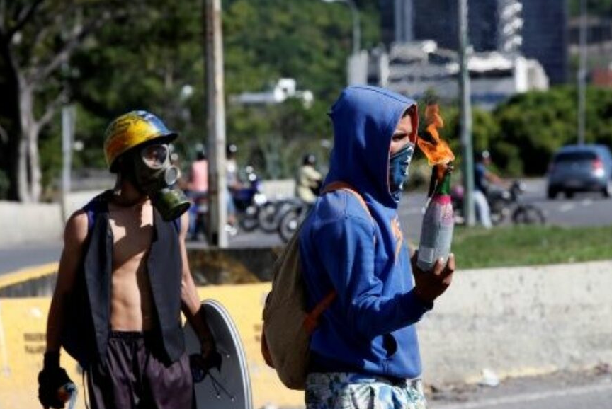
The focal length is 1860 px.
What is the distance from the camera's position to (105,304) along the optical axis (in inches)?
240

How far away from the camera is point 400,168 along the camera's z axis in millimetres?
4819

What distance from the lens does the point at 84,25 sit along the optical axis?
39.5m

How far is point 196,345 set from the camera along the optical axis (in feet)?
21.2

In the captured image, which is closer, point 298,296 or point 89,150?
point 298,296

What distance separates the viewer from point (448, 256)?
4.39 metres

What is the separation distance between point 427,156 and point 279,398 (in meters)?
6.02

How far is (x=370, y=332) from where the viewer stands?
184 inches

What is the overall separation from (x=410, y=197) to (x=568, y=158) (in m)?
6.12

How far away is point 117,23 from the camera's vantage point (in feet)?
135

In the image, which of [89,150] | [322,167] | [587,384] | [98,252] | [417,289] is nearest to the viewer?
[417,289]

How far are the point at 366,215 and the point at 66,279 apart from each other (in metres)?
1.71

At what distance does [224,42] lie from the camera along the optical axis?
63.8 metres

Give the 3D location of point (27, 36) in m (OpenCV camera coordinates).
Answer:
(-6.07, -3.67, 40.64)

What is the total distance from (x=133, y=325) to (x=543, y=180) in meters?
67.7

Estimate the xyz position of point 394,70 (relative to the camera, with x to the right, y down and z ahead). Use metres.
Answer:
(1.25, -1.89, 26.20)

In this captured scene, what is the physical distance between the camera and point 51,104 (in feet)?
144

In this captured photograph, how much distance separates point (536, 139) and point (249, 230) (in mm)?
47832

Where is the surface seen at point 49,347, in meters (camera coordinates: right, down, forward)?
(-0.84, 0.47, 6.11)

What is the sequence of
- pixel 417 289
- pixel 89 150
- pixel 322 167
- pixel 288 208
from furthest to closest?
pixel 89 150 > pixel 322 167 > pixel 288 208 > pixel 417 289

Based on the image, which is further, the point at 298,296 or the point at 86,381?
the point at 86,381

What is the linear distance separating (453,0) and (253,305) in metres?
8.58

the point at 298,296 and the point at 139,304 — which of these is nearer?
the point at 298,296
